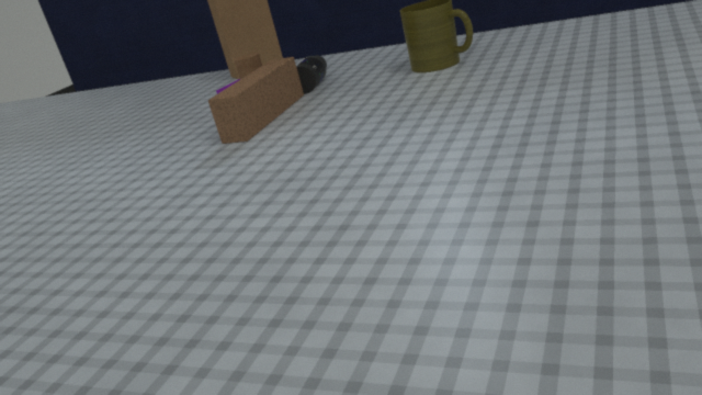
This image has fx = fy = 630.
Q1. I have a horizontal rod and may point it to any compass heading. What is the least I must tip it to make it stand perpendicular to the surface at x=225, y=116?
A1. ~0 deg.

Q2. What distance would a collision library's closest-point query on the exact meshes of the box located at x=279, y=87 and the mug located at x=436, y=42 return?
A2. ~6.6 inches.

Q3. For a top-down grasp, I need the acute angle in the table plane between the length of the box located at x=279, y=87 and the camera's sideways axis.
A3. ~70 deg.

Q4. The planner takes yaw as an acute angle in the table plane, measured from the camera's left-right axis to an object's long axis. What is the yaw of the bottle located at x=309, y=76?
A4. ~77 deg.

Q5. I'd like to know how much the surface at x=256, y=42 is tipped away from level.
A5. ~90 deg.

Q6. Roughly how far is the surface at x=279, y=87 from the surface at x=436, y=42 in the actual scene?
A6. ~9.2 inches.

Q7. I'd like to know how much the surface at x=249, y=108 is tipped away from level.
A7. ~90 deg.

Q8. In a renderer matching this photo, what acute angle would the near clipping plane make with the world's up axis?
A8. ~24 deg.

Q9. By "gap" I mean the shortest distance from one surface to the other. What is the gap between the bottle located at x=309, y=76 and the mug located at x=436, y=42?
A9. ~5.4 inches.

